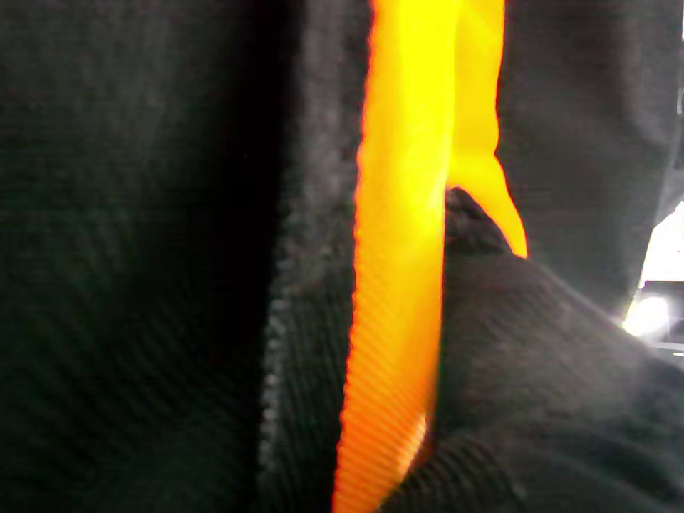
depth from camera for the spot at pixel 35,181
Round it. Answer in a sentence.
Measured from the camera, the spot at pixel 35,181 is 6cm away.
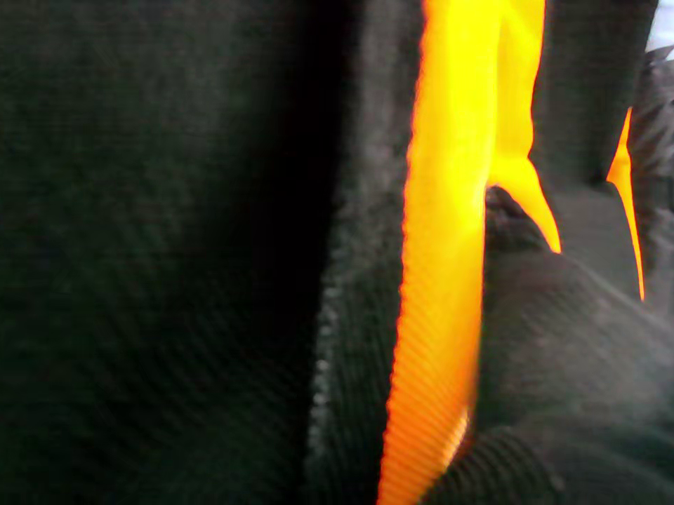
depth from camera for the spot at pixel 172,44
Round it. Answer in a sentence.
Measured from the camera, the spot at pixel 172,44 is 7cm away.
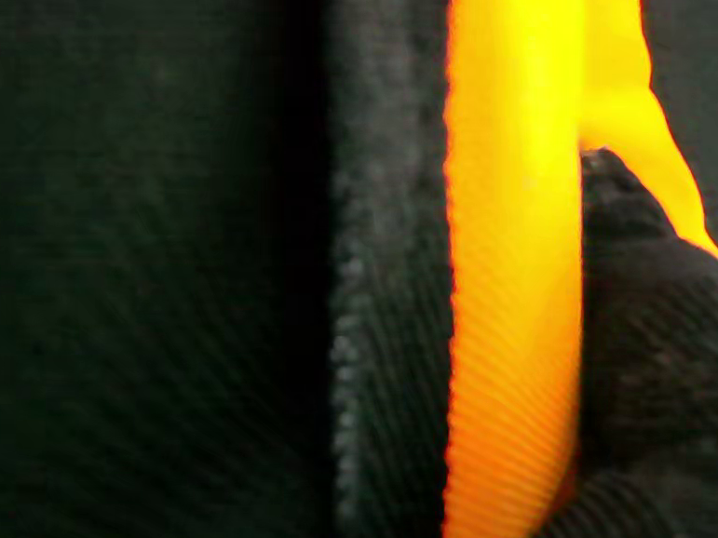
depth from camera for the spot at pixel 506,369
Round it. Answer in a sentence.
Measured from the camera, the spot at pixel 506,369 is 8cm away.
